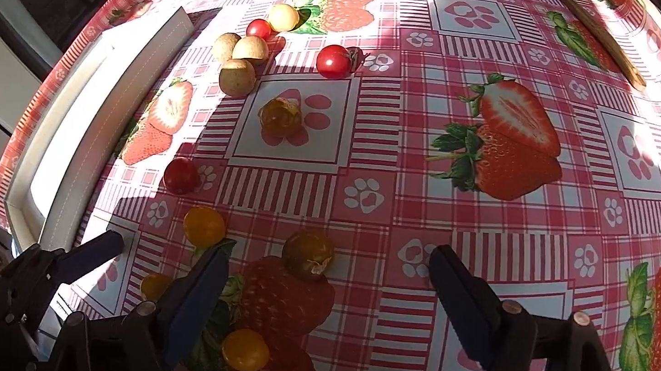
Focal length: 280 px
1. If a spotlight sweeping sideways lit the red tomato at pixel [180, 176] first and then the dark yellow-brown fruit at pixel [307, 255], which way was it moving, right or left?
Right
2. Taking image rows numbered from the top, is the row of the yellow fruit at pixel [245, 351] minus the row of the dark yellow-brown fruit at pixel [307, 255] positive or negative?
Positive
3. Switching this landscape shot to portrait by rotating it 90 degrees to the right, is the red tomato at pixel [180, 176] below or above the dark yellow-brown fruit at pixel [307, 255]?
Above
4. Which side of the orange fruit at pixel [204, 226] would you tap to send it away from the middle of the picture, left or right?
Right
5. Would a line sliding down from the top of the photo reach the dark yellow-brown fruit at pixel [307, 255] before the yellow fruit at pixel [245, 351]?
Yes
